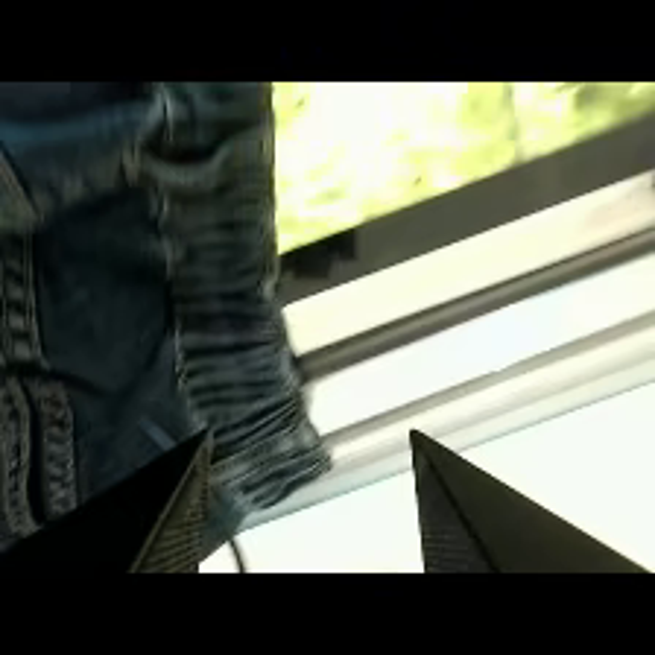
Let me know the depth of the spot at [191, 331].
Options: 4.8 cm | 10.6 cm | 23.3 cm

23.3 cm

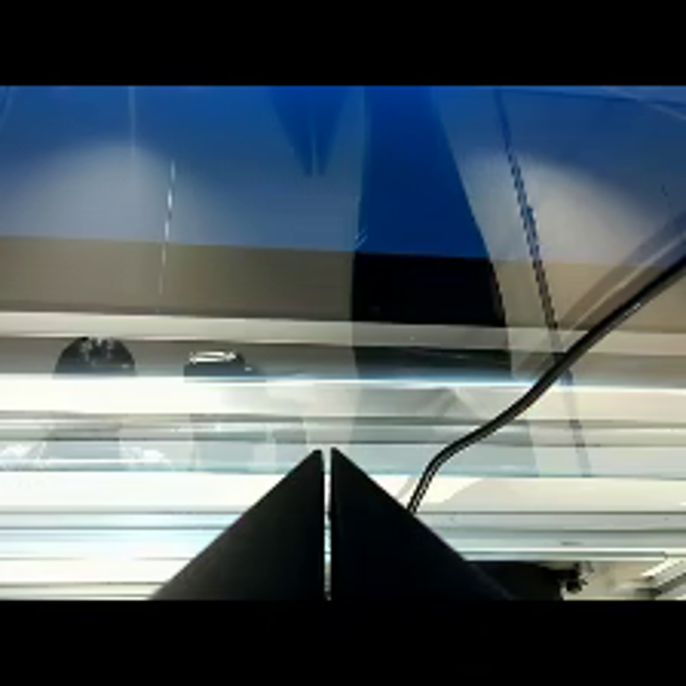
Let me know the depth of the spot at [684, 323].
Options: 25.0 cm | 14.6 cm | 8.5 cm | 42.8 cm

42.8 cm

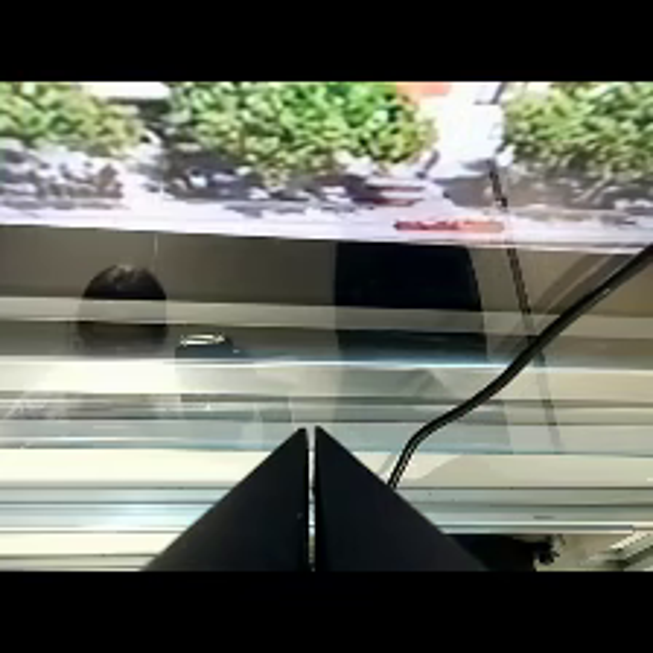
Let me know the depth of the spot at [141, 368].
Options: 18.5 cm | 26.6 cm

26.6 cm

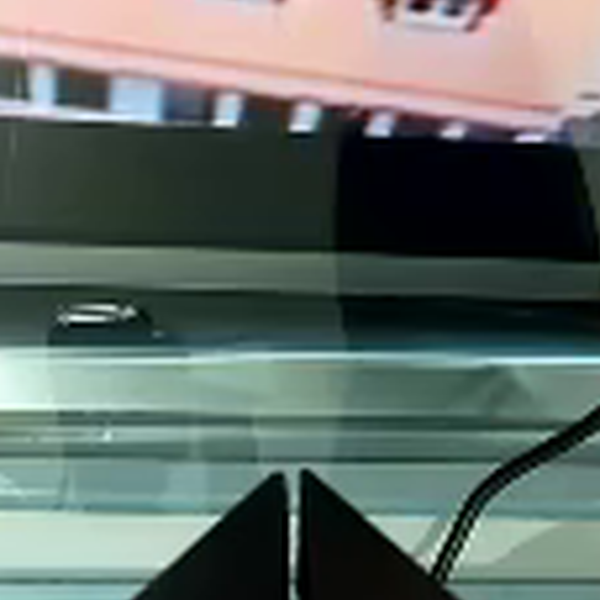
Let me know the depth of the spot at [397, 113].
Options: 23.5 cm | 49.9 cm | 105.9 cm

23.5 cm

